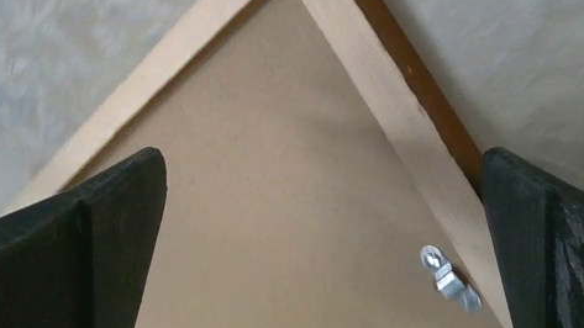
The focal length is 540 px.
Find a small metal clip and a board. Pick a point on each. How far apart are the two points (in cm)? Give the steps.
Small metal clip: pixel (454, 289), depth ≈ 16.4 cm
Board: pixel (294, 303), depth ≈ 20.7 cm
Gap across the image ≈ 5.6 cm
Depth gap = 20.7 - 16.4 = 4.3 cm
Straight-line distance = √(gap across the image² + depth gap²) = √(5.6² + 4.3²) = 7.1 cm
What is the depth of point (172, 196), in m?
0.24
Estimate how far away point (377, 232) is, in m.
0.19
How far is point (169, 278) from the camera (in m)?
0.25
